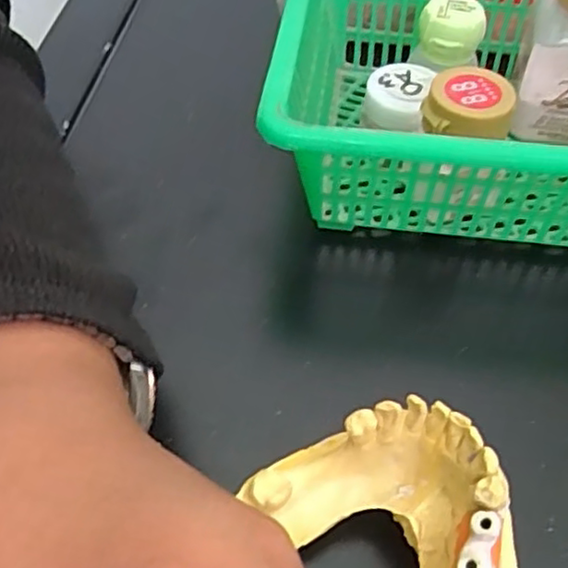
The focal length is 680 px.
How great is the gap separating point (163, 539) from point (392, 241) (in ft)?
0.599

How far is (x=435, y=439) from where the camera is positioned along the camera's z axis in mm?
170

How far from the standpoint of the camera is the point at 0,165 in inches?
7.24

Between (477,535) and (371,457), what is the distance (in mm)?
36

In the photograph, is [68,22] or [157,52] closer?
[68,22]

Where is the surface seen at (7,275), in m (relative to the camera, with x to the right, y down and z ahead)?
(-0.061, -0.002, 0.154)

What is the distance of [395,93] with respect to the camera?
0.260 meters

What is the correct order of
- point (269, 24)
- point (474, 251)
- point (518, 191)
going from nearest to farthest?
point (518, 191), point (474, 251), point (269, 24)

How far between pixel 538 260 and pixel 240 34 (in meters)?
0.325

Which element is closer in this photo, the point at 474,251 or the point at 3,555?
the point at 3,555

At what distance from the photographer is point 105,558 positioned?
9.5 centimetres

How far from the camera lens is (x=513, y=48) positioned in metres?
0.298

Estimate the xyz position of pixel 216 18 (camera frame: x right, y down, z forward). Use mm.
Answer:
(-47, -188, 499)

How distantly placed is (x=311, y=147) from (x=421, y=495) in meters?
0.105

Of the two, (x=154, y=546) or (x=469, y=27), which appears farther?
(x=469, y=27)

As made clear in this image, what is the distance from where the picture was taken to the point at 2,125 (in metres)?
0.198

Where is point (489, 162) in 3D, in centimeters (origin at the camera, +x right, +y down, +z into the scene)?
(6.2, -3.6, 20.3)

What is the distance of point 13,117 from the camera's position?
0.665 ft

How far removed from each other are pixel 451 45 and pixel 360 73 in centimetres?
5.3

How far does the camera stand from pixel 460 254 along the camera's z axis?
0.841 feet

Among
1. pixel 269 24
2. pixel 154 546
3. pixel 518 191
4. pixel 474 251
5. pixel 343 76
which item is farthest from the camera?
pixel 269 24

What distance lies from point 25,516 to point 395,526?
10.4 cm

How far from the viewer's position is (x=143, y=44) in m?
0.527
